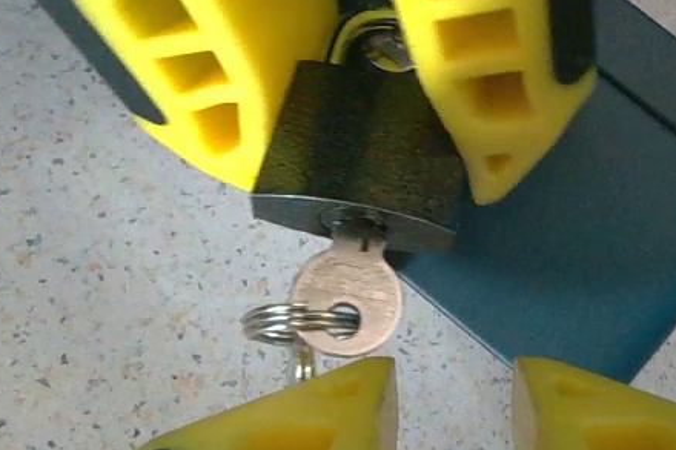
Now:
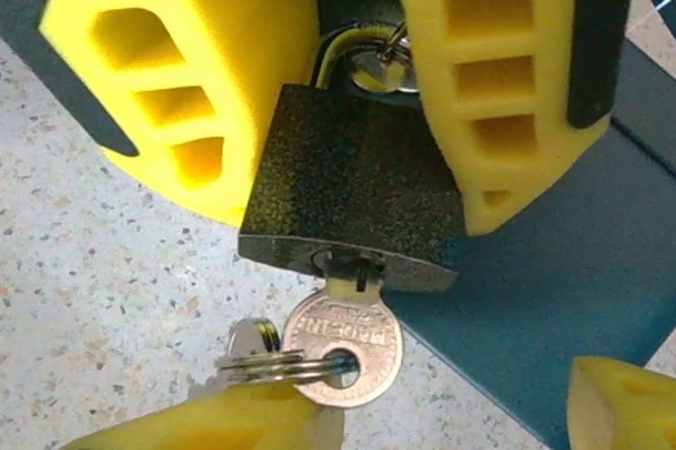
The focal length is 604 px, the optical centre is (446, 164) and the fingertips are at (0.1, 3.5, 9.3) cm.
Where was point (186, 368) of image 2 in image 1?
[256, 341]
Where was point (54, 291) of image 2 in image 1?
[141, 268]
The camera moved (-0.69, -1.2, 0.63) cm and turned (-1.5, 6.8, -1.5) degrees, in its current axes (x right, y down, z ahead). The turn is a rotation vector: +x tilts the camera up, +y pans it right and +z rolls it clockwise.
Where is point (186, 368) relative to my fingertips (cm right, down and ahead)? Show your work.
In image 1: (256, 341)
Lens distortion: small
Corrected for the turn = (256, 341) rotated by (1.5, -6.8, 1.5) degrees = (171, 326)
Parallax in y = 326 − 368 = -42 px
Pixels from centre = 326 − 164 = 162 px
Depth = (focal length × move down − pixels from centre × move ahead) / parallax = (604 × (-1.2) − 162 × 0.63) / (-42) = (-724.8 − 102.06) / (-42) = -826.86 / (-42) = 19.7 cm
Right of the camera = (x − centre x) × depth / focal length = (186 − 446) × 19.7 / 604 = -8.5 cm
Down from the camera = (y − centre y) × depth / focal length = (368 − 164) × 19.7 / 604 = 6.7 cm
From the fingertips = (right, down, depth) − fingertips = (-8.5, 6.7, 19.7) − (0.1, 3.5, 9.3) = (-8.6, 3.2, 10.4) cm
If I closed now, would that point be between the fingertips? no
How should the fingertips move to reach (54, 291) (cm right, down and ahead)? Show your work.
In image 1: (141, 268)
Lens distortion: small
Corrected for the turn = (141, 268) rotated by (1.5, -6.8, 1.5) degrees = (44, 249)
Parallax in y = 249 − 291 = -42 px
Pixels from centre = 249 − 164 = 85 px
Depth = (focal length × move down − pixels from centre × move ahead) / parallax = (604 × (-1.2) − 85 × 0.63) / (-42) = (-724.8 − 53.55) / (-42) = -778.35 / (-42) = 18.5 cm
Right of the camera ≈ -12.2 cm
Down from the camera ≈ 3.9 cm
From the fingertips = (right, down, depth) − fingertips = (-12.2, 3.9, 18.5) − (0.1, 3.5, 9.3) = (-12.3, 0.4, 9.2) cm
If I closed now, would that point be between the fingertips? no
